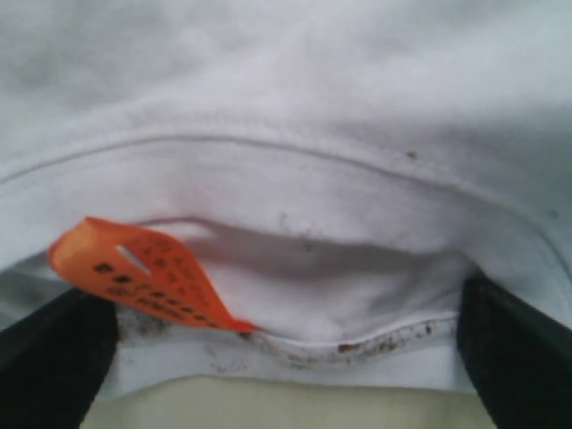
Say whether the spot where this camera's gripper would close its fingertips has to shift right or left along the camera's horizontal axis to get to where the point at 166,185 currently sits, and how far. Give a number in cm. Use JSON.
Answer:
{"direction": "left", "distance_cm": 2.8}

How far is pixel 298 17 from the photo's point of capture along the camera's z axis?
0.086 metres

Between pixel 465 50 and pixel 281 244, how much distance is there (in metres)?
0.057

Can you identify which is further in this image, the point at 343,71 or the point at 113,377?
the point at 113,377

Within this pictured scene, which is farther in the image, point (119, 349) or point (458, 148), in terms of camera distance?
point (119, 349)

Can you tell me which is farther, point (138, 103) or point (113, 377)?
point (113, 377)

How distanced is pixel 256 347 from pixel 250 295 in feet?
0.061

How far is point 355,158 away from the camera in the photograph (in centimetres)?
9.3

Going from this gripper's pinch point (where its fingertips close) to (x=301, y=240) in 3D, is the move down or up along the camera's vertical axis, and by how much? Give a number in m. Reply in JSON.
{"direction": "up", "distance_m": 0.021}

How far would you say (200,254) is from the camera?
10.9cm

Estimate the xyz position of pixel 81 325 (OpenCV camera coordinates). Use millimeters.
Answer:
(-46, 30, 101)

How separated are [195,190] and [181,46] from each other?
0.031 metres

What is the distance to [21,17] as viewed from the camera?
0.274 feet

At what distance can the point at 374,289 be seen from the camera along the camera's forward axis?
10.9 centimetres

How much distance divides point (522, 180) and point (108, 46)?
90 mm

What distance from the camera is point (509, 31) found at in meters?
0.086

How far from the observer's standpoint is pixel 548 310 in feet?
0.368

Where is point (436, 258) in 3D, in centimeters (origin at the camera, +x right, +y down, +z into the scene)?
(3.6, 1.5, 10.6)

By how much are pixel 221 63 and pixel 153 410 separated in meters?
0.104

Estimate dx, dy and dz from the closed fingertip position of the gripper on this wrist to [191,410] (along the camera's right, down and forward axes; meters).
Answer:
(-0.030, 0.034, 0.015)

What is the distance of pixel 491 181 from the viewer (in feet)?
0.314

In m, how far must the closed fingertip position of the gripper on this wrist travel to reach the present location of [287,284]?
0.010

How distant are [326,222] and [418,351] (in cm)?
4.9

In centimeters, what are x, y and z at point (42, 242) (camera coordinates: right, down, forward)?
(-5.6, 1.1, 10.3)

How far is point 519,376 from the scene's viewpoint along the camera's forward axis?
9.3cm
